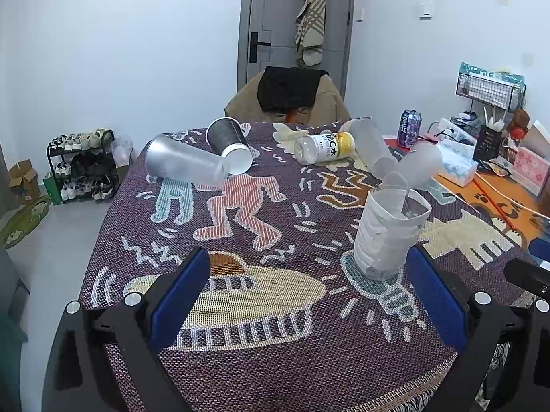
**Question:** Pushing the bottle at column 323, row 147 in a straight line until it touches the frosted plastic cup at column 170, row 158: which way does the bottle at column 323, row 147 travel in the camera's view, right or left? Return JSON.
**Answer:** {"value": "left"}

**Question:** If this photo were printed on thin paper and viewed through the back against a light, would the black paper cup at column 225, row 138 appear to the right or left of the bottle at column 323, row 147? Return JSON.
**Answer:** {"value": "right"}

